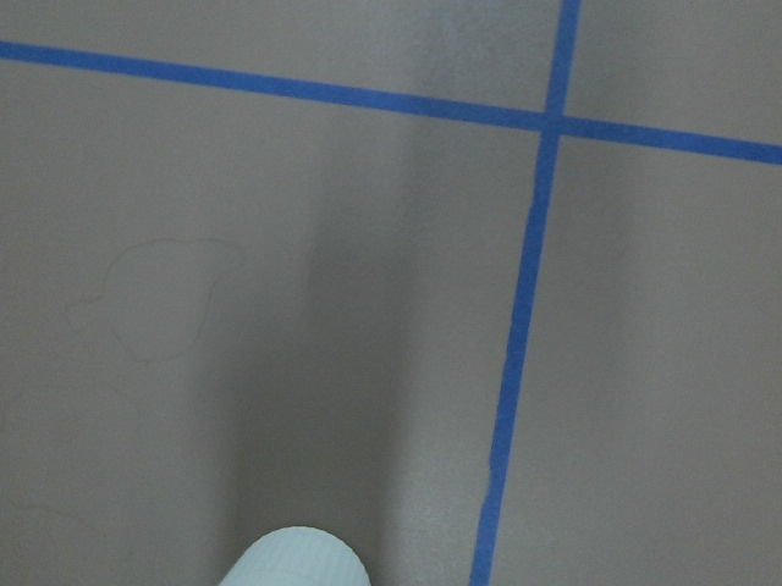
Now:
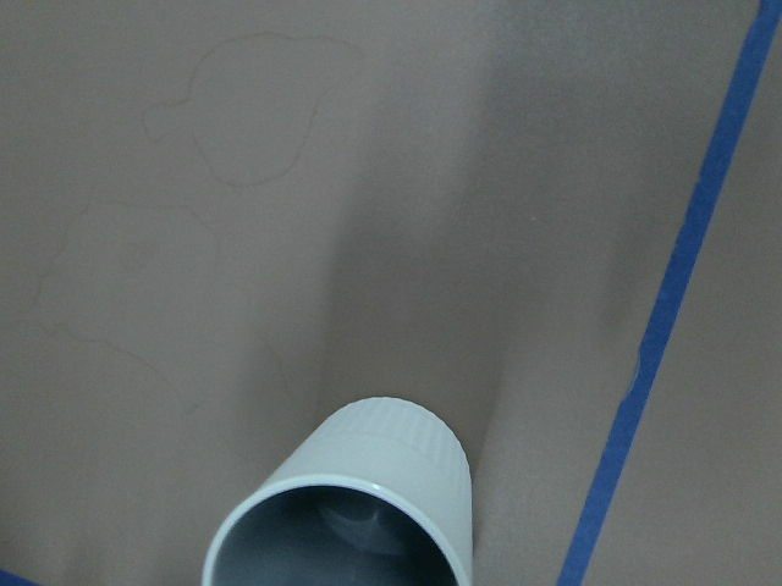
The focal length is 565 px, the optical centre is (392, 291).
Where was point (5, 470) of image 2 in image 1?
out of view
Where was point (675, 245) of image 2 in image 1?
[502, 376]
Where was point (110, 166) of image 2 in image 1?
[40, 357]
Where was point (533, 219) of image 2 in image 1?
[392, 366]
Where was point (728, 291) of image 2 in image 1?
[548, 406]
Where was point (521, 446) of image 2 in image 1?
[408, 553]
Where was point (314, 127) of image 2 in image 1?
[210, 310]
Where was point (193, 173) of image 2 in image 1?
[112, 356]
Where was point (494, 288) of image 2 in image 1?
[369, 425]
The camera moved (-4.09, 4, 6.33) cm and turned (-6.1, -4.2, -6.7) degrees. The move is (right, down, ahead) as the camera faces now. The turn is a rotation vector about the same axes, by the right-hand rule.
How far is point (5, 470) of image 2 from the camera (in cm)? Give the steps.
Match in image 1: out of view, so can't triangulate
Depth ~ 29.3 cm
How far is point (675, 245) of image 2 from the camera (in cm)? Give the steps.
Match in image 1: (502, 376)
Lens distortion: small
With the camera's turn undone = (502, 376) rotated by (6.1, 4.2, 6.7) degrees = (537, 331)
Shift in x = 537 - 675 = -138 px
Pixels from centre = 537 - 392 = 145 px
Depth = (focal length * move right - pixels from centre * move ahead) / shift = (565 * (-4.09) - 145 * 6.33) / (-138) = (-2310.85 - 917.85) / (-138) = -3228.7 / (-138) = 23.4 cm
